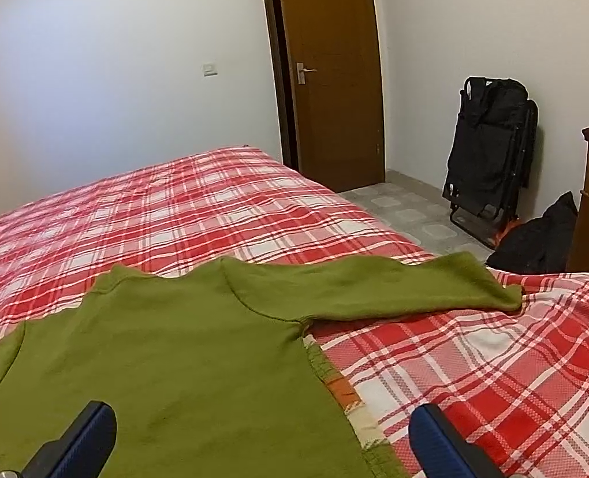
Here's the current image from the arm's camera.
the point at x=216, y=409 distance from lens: 274 mm
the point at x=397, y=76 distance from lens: 2475 mm
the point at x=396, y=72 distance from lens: 2465 mm
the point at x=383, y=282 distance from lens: 436 mm
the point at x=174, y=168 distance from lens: 1250 mm
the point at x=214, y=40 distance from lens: 2078 mm
